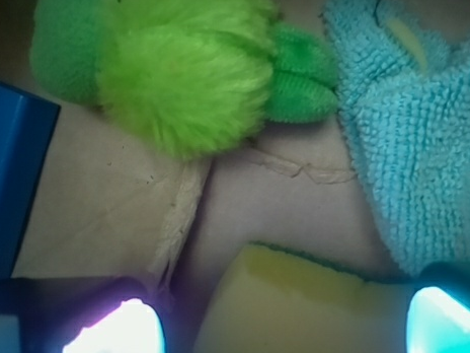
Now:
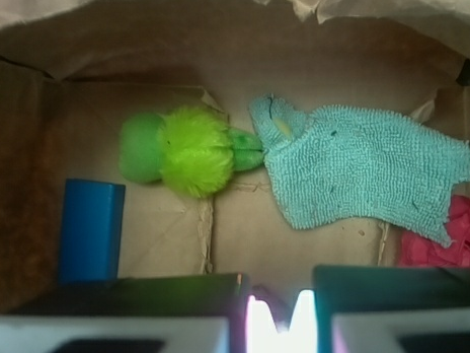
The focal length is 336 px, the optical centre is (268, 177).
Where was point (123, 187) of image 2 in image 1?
[54, 107]
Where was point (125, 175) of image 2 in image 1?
[38, 79]
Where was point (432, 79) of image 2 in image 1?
out of view
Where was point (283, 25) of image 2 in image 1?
out of view
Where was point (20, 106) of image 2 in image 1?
out of view
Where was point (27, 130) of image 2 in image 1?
out of view
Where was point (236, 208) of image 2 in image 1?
[251, 200]
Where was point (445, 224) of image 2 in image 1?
out of view
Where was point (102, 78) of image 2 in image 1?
out of view
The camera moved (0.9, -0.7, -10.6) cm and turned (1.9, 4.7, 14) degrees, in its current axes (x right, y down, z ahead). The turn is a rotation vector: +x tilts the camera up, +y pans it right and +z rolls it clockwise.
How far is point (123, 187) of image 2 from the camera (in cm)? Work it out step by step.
In image 1: (54, 107)
Lens distortion: too large to triangulate
Estimated depth ≈ 20.7 cm
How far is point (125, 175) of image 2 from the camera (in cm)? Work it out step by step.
In image 1: (38, 79)
Lens distortion: too large to triangulate
Estimated depth ≈ 18.5 cm
